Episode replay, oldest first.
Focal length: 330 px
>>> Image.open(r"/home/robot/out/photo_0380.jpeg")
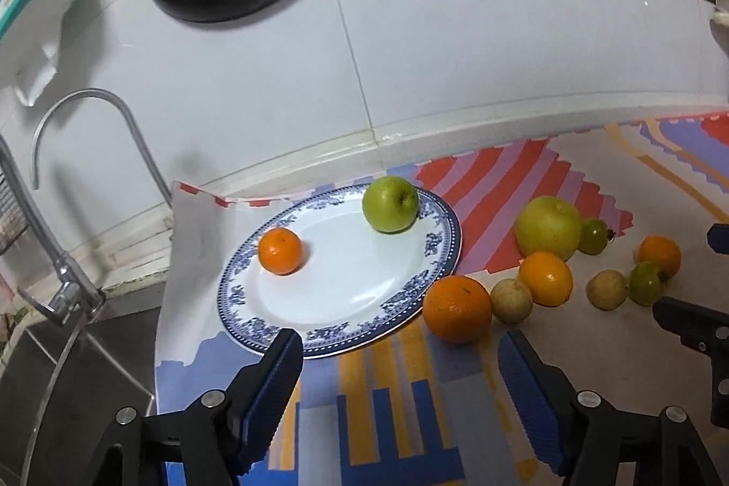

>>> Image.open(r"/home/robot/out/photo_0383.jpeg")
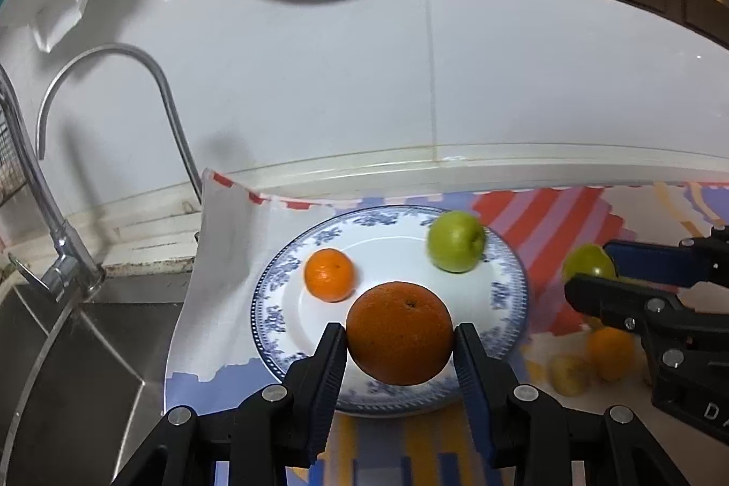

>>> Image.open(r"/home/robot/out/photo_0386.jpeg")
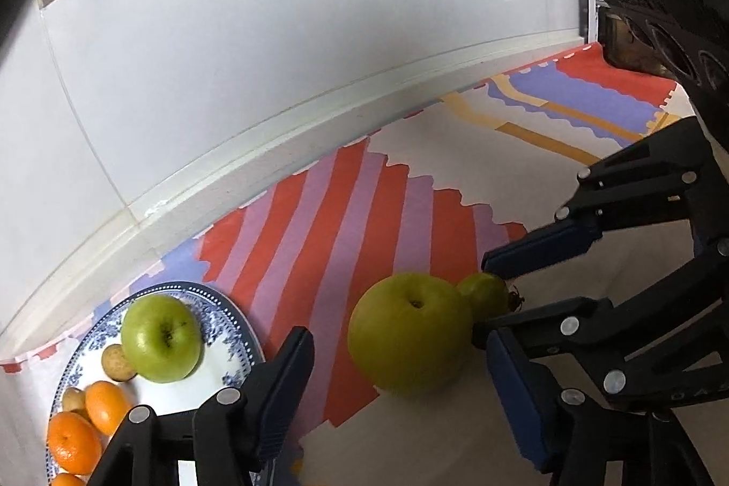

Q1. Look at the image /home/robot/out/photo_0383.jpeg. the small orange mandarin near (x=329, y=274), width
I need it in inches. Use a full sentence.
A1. The real width of the small orange mandarin near (x=329, y=274) is roughly 1.7 inches.

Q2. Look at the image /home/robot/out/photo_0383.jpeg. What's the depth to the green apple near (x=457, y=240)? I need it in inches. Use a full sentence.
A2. Along the camera's viewing axis, the green apple near (x=457, y=240) is 9.8 inches out.

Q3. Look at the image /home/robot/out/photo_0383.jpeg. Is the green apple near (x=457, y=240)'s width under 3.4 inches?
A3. Yep.

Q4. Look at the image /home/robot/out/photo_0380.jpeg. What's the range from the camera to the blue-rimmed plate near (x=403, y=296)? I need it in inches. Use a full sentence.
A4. Measured from the camera, the blue-rimmed plate near (x=403, y=296) is 8.7 inches away.

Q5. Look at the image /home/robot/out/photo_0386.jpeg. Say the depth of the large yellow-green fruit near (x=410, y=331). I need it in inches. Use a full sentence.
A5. The image puts the large yellow-green fruit near (x=410, y=331) at a depth of 4.3 inches.

